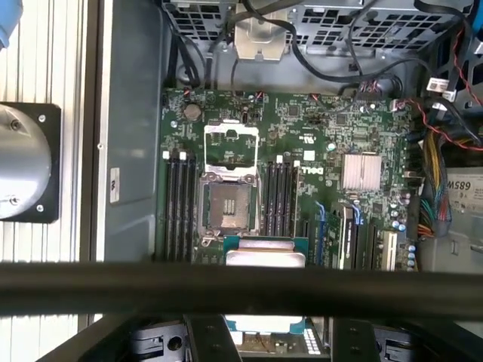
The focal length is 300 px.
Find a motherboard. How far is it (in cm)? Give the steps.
Pixel: (259, 165)
Edge pixels: (158, 174), (406, 183)
Apparent size = √((406 - 158)² + (183 - 174)²) = 248 px
Physical size ≈ 30.7 cm
Depth = focal length · physical size / apparent size = 300 · 30.7 / 248 = 37.1 cm
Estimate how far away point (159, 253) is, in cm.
37.5
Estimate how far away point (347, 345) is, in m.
0.079
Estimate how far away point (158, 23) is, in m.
0.354
